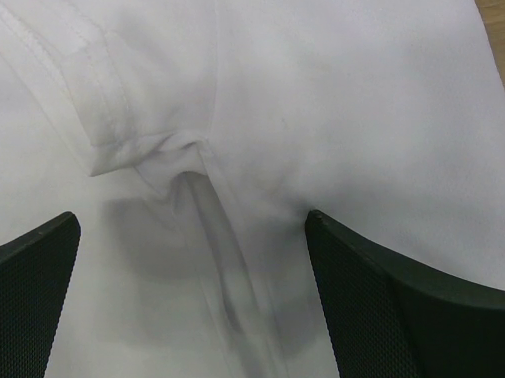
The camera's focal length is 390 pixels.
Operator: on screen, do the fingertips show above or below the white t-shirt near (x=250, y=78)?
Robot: Below.
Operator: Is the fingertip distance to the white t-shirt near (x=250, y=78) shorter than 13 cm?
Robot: Yes.
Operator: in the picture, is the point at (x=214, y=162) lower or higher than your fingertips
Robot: Higher.
